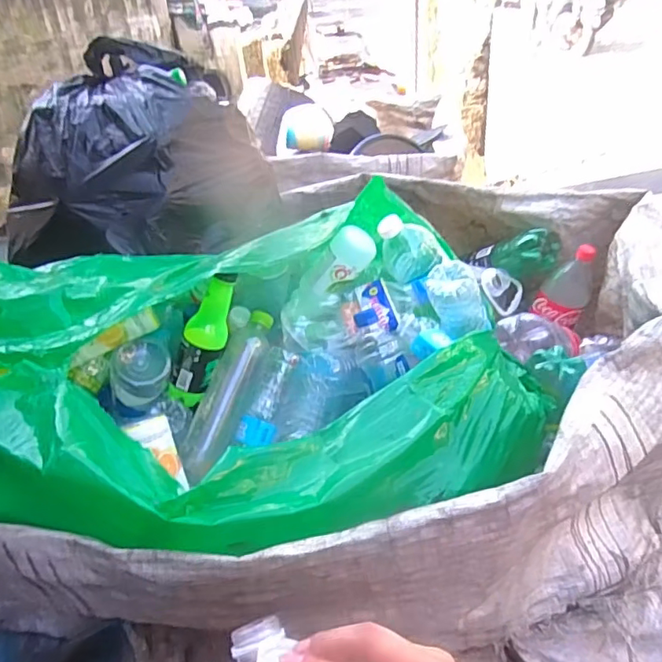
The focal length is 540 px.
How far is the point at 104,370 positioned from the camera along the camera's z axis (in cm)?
69.6

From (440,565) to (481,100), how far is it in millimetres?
2208

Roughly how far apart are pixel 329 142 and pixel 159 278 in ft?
3.742

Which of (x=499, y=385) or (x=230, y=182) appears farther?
(x=230, y=182)

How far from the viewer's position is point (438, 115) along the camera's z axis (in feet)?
5.413

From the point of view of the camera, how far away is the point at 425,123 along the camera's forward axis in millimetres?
1804

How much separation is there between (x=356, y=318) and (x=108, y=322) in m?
0.298

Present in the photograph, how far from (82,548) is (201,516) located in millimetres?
112

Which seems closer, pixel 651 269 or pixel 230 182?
pixel 651 269

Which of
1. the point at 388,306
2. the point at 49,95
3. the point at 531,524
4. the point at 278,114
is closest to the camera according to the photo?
the point at 531,524

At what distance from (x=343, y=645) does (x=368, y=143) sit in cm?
136.1

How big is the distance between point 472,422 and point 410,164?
34.68 inches

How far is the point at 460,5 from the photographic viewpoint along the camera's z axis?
2041 mm

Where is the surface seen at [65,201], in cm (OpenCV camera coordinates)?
(-41.5, -20.2, 85.1)

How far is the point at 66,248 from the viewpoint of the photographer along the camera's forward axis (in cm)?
88.6

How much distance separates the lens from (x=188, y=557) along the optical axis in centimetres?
47.0

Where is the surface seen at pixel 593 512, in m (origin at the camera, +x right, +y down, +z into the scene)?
(0.323, 0.223, 0.669)

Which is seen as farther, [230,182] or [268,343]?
[230,182]

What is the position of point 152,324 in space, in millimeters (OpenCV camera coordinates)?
(-219, -8, 668)

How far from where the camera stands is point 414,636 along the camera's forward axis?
54.8 cm

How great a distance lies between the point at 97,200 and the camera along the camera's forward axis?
853 mm

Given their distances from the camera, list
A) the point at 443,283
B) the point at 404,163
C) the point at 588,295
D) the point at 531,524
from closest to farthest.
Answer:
1. the point at 531,524
2. the point at 443,283
3. the point at 588,295
4. the point at 404,163

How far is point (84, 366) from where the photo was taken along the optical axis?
0.674 meters
